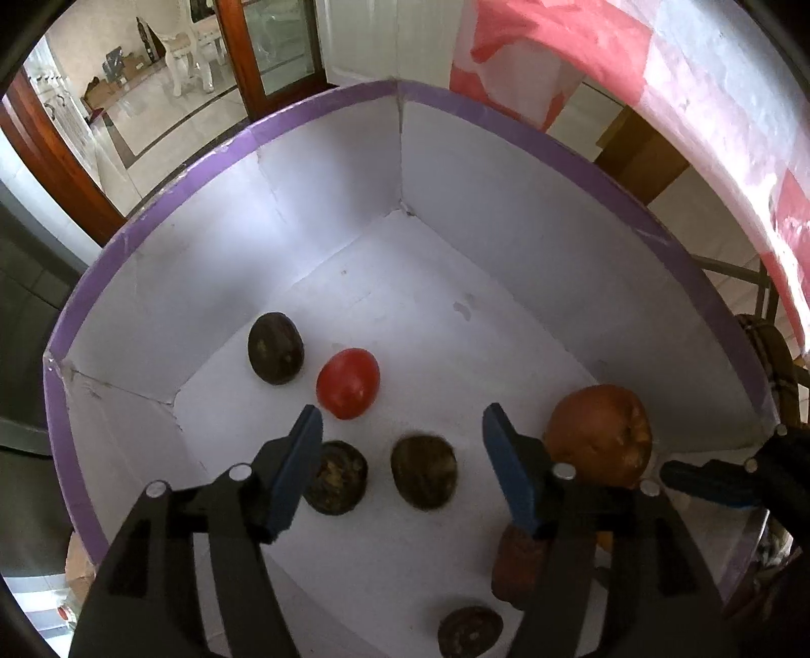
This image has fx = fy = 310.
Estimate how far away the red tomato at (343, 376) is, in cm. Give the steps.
Actual size ≈ 3.4 cm
Endpoints: (327, 362), (372, 403)
Apparent size = √((372 − 327)² + (403 − 362)²) = 61 px
Distance = focal length × actual size / apparent size = 310 × 3.4 / 61 = 17.3 cm
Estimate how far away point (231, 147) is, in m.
0.113
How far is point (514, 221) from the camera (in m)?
0.164
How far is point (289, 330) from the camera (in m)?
0.172
